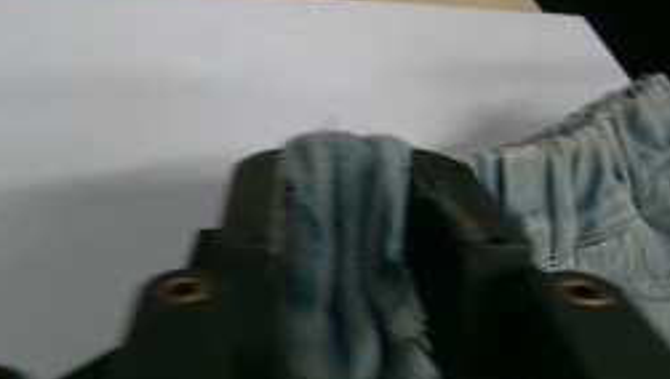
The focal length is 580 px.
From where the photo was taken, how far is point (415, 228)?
0.356 feet

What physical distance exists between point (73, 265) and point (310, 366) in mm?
69

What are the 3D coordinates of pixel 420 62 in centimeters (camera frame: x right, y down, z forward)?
(4.2, -6.4, 29.1)

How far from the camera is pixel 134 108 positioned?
17.7cm

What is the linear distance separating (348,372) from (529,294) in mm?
51

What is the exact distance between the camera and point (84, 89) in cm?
17.0

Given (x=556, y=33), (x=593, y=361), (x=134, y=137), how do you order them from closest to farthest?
(x=593, y=361) < (x=134, y=137) < (x=556, y=33)

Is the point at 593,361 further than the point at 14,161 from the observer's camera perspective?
No

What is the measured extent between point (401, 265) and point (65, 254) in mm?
84

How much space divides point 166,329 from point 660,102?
9.16 inches

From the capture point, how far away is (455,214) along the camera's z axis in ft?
0.300

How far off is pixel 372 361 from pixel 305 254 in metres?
0.025

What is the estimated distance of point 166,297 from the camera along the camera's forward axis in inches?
2.76

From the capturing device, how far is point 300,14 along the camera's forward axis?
0.254 metres

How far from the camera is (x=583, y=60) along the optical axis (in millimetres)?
422

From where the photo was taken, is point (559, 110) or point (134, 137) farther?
point (559, 110)

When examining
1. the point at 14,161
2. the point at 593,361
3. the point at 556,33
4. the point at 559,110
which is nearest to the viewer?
the point at 593,361

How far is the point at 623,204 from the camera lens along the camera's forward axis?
218mm

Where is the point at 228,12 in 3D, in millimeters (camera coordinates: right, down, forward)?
(-43, -71, 227)

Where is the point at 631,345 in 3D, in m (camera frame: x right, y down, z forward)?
(0.032, 0.017, 0.066)

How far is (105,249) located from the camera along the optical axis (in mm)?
149

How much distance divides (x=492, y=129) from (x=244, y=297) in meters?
0.245

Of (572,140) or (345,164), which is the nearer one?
(345,164)
